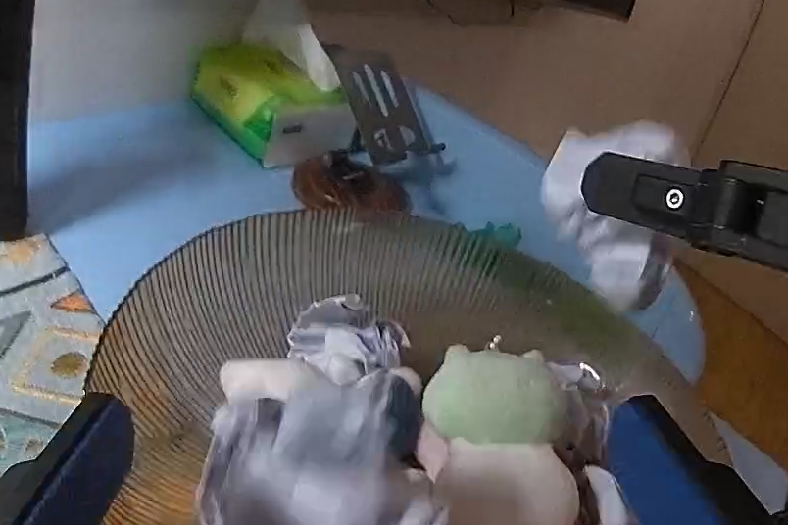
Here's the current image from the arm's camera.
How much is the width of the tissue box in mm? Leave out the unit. 78
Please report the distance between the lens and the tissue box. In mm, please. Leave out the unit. 457
